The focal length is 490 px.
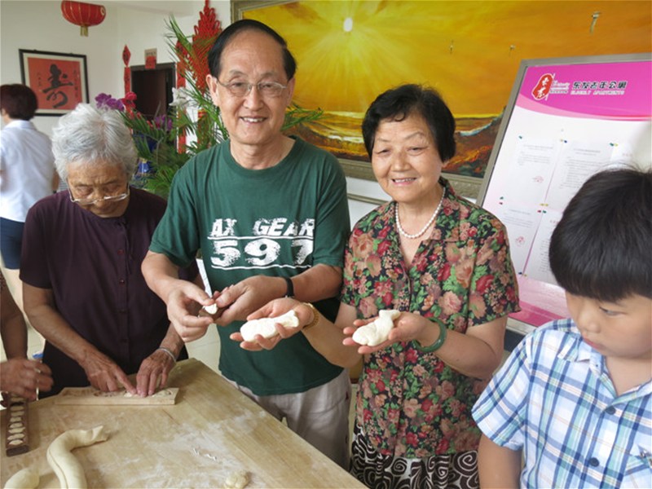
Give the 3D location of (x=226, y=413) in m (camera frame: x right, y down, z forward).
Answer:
(-0.27, 0.46, 1.32)

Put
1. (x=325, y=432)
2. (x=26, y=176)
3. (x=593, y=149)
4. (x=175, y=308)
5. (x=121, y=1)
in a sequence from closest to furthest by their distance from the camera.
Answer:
(x=175, y=308), (x=325, y=432), (x=593, y=149), (x=26, y=176), (x=121, y=1)

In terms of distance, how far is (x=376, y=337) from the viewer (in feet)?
3.47

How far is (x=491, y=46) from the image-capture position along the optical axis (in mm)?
2662

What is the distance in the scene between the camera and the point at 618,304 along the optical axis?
2.43 feet

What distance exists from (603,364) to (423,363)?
44 cm

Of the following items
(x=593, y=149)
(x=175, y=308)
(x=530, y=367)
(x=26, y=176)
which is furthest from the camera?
(x=26, y=176)

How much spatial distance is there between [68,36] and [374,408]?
827cm

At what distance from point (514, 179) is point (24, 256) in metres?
1.93

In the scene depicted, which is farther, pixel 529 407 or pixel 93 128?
pixel 93 128

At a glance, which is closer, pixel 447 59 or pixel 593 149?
pixel 593 149

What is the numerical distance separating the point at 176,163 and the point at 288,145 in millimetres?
2633

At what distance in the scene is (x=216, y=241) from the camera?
4.73ft

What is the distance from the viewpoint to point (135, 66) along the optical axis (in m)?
7.36

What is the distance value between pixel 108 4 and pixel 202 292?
5135 millimetres

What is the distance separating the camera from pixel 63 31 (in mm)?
7422

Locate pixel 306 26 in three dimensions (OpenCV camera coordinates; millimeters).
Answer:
(-155, -1764, 3924)

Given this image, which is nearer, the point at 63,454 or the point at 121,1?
the point at 63,454

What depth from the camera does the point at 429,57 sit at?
303cm

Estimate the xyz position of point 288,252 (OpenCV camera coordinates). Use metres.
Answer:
(-0.11, 0.02, 1.42)

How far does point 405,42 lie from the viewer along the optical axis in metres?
3.16

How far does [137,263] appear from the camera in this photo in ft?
5.14

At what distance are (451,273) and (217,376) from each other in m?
0.81
